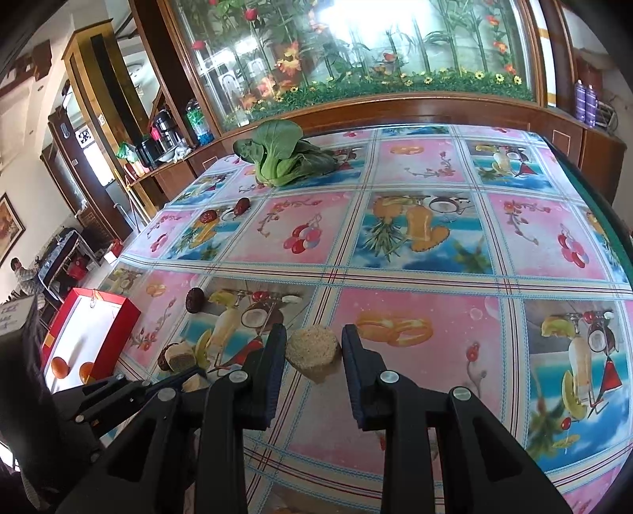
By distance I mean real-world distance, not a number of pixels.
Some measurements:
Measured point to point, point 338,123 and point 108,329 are 1160 mm apart.
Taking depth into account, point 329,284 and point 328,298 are 15 mm apart.
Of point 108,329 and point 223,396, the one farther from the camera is point 108,329.
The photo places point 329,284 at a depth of 199 mm.
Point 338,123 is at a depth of 1008 mm.
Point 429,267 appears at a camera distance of 181 mm.
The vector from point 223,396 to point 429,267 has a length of 173 mm.
